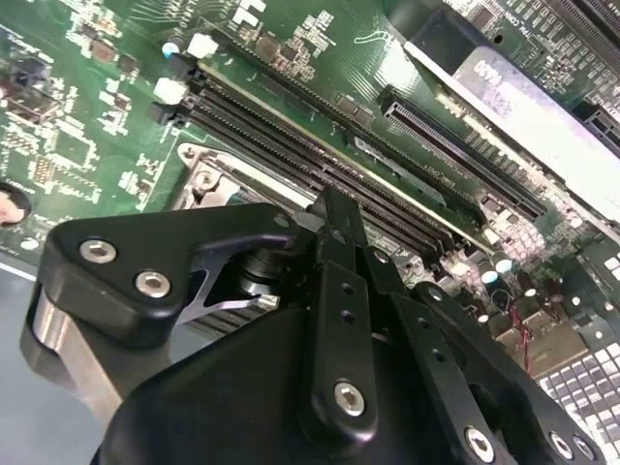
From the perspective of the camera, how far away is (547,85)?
150 millimetres

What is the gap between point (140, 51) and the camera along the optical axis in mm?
149

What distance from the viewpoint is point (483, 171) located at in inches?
6.44

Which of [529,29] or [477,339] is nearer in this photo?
[477,339]

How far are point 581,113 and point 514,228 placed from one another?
2.44 inches

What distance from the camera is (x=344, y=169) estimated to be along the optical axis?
0.581ft

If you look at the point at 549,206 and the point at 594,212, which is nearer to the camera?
the point at 594,212

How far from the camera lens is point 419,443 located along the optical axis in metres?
0.07

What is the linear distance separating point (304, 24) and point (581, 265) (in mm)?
184

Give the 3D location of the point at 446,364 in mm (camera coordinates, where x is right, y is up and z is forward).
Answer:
(29, -28, 81)

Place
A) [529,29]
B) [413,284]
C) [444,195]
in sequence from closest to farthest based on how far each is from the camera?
[529,29]
[444,195]
[413,284]

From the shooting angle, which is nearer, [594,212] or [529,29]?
[594,212]

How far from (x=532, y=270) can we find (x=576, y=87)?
10.0 centimetres

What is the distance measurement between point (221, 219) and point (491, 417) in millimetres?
81

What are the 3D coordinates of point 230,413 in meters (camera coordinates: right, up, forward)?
(-0.012, -0.028, 0.059)

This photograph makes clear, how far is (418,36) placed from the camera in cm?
8.1

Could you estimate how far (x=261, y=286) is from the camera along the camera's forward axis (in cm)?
10.9

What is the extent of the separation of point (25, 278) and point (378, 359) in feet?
0.73

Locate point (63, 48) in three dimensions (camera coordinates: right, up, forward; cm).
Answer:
(-9.7, 7.2, 15.0)

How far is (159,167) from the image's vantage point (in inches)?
7.11

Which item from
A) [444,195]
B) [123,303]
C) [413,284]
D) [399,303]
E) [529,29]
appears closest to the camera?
[123,303]

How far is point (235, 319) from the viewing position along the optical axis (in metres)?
0.24

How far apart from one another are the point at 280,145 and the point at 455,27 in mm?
98
